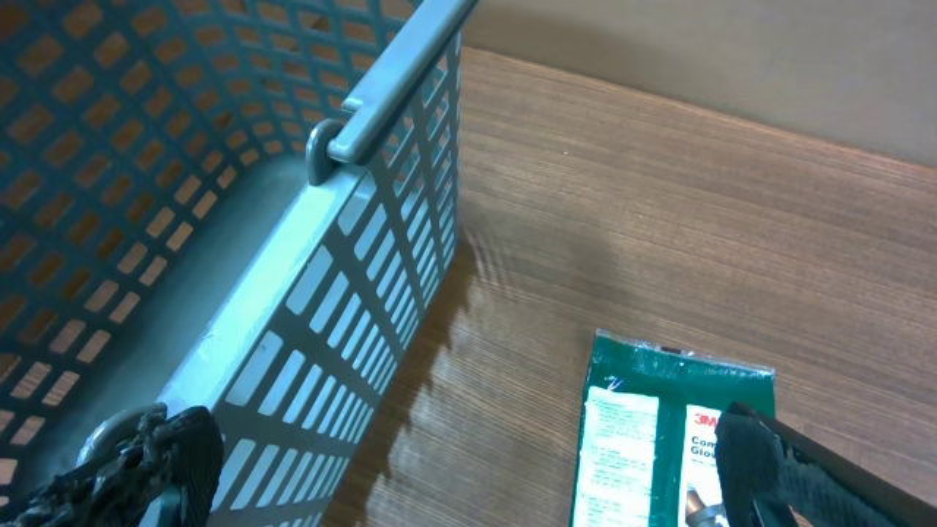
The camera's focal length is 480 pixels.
Q: Scanning sideways across the image, starting from which edge, left or right, would the basket at (229, 242) turn up later?
A: Right
Q: The dark green packet at (659, 393) sits toward which compass direction, east or west, if this photo was taken with the camera level and looking north?
A: East
Q: Measuring sideways from the basket at (229, 242), which edge of the frame, right or left, could a ruler reach only in the longest distance?
A: Right
